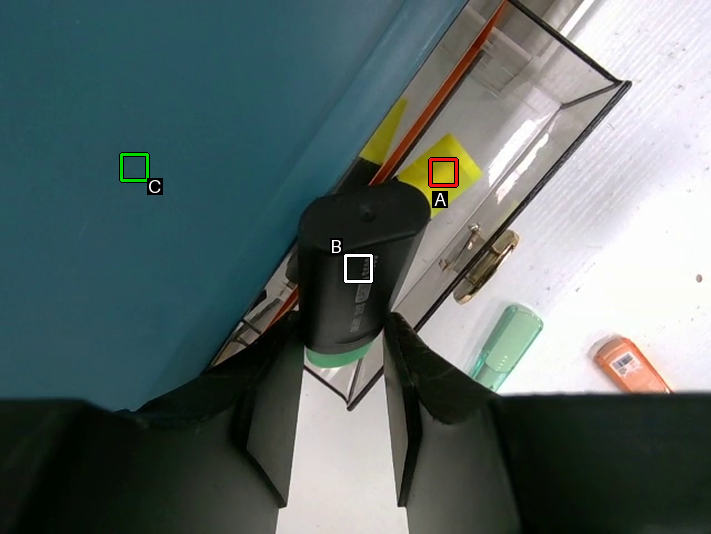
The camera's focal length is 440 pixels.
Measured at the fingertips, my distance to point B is 5.9 centimetres.
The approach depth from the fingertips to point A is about 8.2 centimetres.
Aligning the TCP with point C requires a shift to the left.
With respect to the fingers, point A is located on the right.
